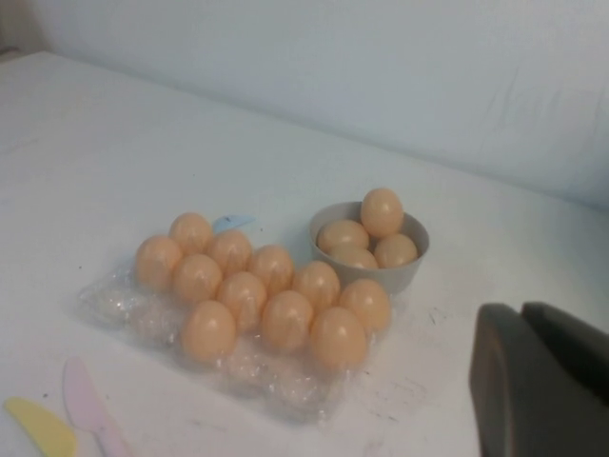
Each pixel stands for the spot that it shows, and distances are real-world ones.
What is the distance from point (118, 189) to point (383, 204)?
0.343 meters

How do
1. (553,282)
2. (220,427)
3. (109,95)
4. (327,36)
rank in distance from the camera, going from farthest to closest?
(109,95) → (327,36) → (553,282) → (220,427)

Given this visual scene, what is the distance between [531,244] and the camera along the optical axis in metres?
0.624

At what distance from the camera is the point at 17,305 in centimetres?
53.7

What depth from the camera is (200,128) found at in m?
0.888

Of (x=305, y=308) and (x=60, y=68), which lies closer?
(x=305, y=308)

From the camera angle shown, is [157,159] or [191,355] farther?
[157,159]

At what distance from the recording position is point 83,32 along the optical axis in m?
1.067

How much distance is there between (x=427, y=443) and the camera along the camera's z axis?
1.350 ft

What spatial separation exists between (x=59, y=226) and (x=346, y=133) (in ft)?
1.377

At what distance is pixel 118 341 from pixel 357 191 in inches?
13.90

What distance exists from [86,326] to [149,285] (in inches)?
2.57

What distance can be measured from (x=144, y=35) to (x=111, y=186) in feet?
1.234

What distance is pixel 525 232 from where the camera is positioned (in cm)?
64.5

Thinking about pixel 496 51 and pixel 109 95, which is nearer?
pixel 496 51

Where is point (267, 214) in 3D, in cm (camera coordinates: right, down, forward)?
(-3.4, -2.4, 67.2)

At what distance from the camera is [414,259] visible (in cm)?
55.0

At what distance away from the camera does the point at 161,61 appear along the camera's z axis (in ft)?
3.262

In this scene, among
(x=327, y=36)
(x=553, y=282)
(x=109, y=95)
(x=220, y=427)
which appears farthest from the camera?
(x=109, y=95)

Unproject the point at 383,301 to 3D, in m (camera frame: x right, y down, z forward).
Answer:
(0.073, 0.056, 0.485)

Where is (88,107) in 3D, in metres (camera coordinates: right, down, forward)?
(-0.343, -0.211, 0.956)

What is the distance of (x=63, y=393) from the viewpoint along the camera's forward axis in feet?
1.473

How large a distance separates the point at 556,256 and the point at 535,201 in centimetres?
11.9
